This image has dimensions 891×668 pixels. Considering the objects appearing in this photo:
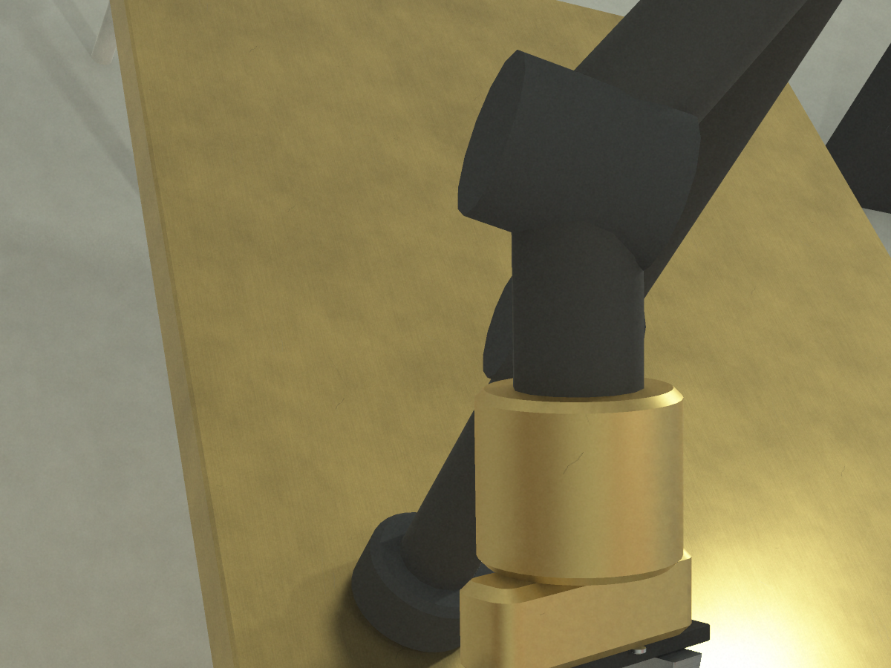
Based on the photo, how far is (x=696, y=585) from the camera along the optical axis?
3.488ft

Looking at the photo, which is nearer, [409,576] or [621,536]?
[621,536]

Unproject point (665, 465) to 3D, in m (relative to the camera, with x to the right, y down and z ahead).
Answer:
(0.067, 0.040, 0.565)

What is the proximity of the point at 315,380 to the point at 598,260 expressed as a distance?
0.53m

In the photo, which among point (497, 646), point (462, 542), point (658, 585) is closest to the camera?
point (497, 646)

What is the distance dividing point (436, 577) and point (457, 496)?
0.05m

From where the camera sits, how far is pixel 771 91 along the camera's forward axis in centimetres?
73.1

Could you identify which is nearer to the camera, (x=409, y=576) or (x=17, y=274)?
(x=409, y=576)

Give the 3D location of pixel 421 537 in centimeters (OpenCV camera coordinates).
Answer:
(-1.2, 10.1, 92.0)

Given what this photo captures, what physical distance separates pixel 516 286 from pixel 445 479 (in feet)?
1.11

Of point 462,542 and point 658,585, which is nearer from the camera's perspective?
point 658,585

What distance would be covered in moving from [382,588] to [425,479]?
0.12 meters

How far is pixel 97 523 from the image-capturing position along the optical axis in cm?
187.4

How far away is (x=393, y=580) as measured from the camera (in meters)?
0.92

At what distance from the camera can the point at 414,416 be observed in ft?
3.54

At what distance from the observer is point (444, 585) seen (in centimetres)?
92.8

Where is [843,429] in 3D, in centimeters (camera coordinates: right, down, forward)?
(26.5, 6.4, 124.0)

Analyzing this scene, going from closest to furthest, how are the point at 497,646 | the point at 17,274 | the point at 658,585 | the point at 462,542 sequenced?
the point at 497,646 < the point at 658,585 < the point at 462,542 < the point at 17,274

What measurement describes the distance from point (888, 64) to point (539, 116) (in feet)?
8.01

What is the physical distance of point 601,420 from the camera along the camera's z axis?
55.2 cm

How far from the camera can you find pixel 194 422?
1005mm

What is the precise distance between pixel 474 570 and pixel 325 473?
123 millimetres

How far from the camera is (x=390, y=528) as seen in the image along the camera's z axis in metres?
0.95
